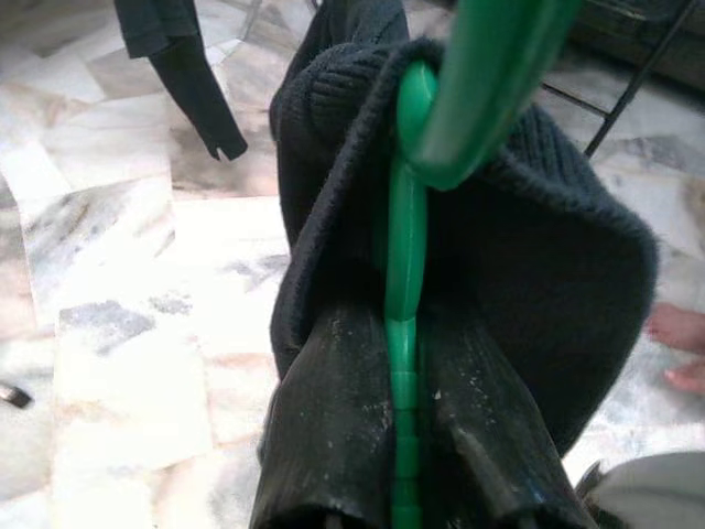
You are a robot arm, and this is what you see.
How far is the point at column 33, row 405 from where the picture was taken? Round it. Answer: 31 inches
Guess how far the point at column 138, row 503 is from the lens. Round it. Answer: 28 inches
Is it the point at column 489, row 55 or the point at column 180, row 97 that's farther from the camera? Answer: the point at column 180, row 97
Taking depth into account, what's the distance between the point at column 516, row 282 and the point at column 138, row 503? Round it. Answer: 33 inches
Can you see whether the point at column 243, row 398 or the point at column 516, row 282 is farther from the camera? Answer: the point at column 243, row 398
Work out how far the point at column 142, row 456 is from the camera's viewpoint. Round it. Answer: 30 inches
